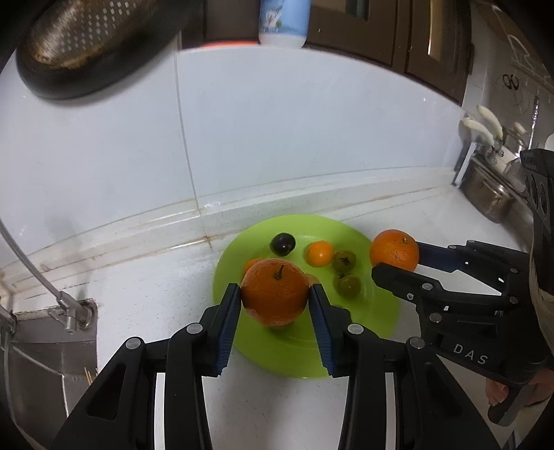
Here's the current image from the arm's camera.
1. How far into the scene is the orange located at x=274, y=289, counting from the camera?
Roughly 100 millimetres
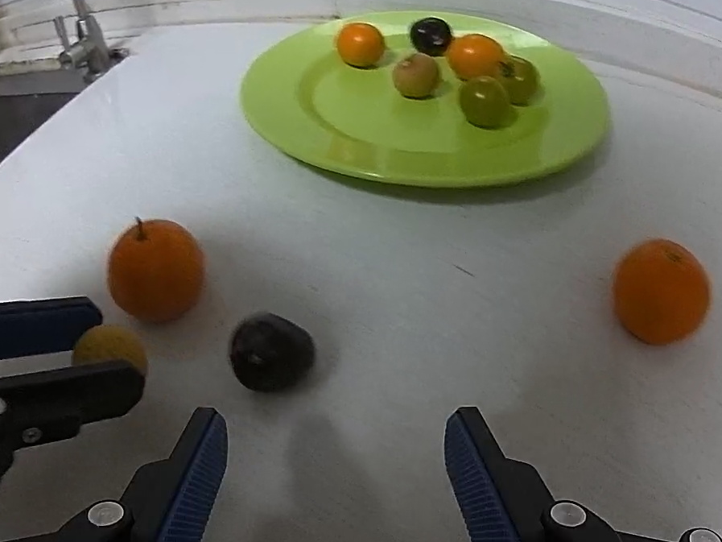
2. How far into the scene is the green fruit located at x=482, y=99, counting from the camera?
Roughly 239 millimetres
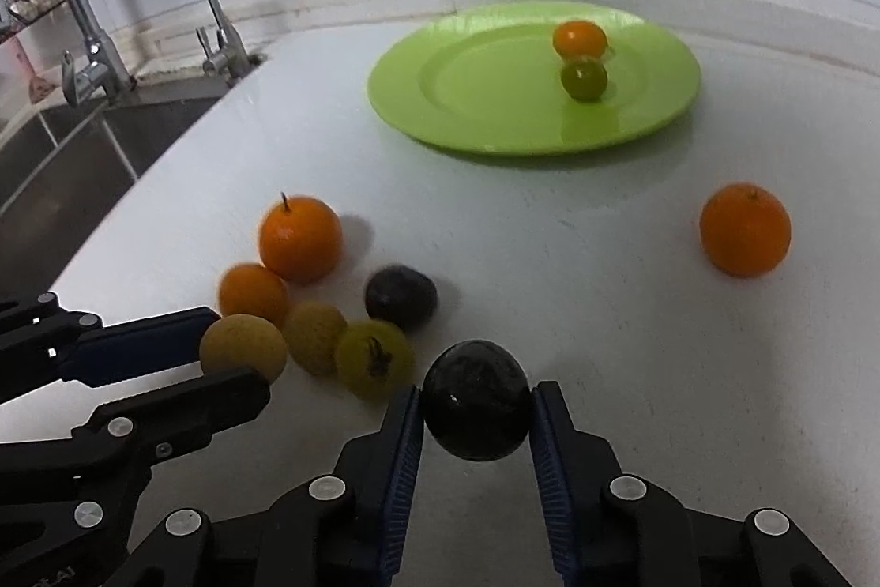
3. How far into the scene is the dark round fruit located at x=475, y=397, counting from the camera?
Roughly 110 millimetres
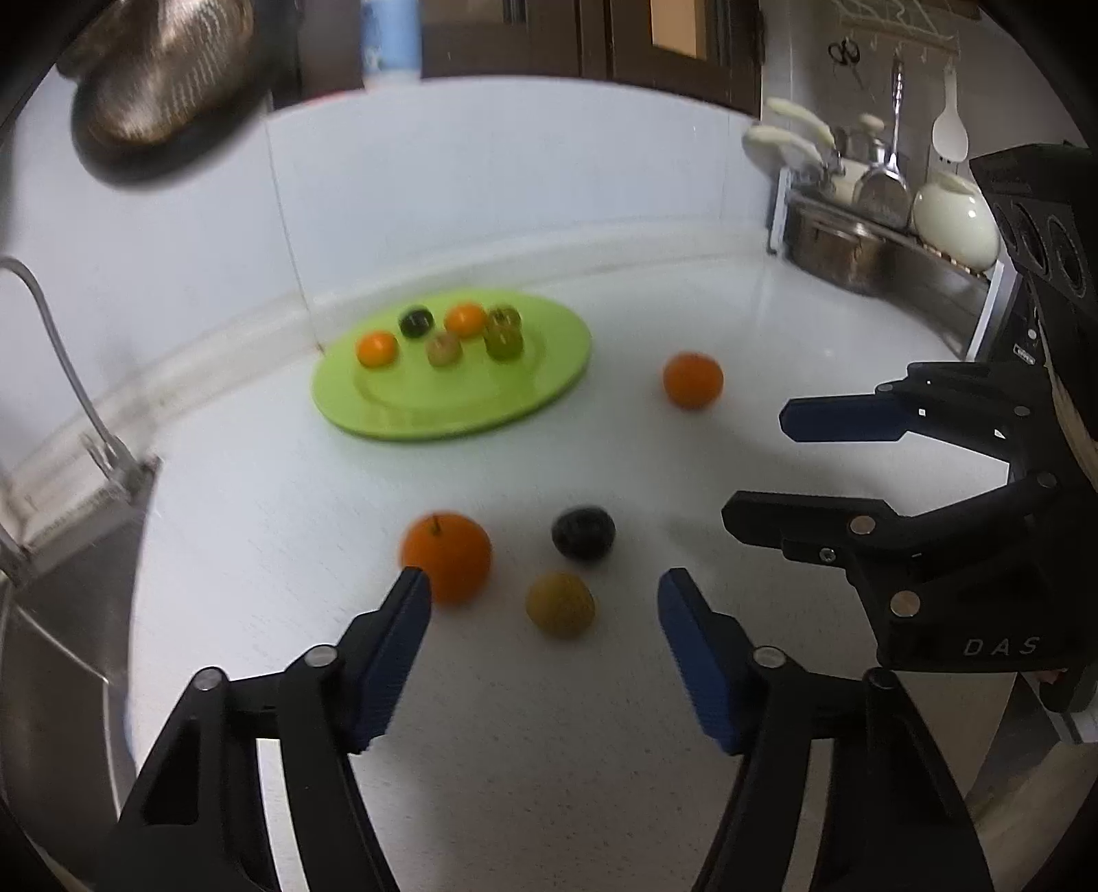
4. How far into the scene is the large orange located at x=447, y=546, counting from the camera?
Roughly 161 millimetres
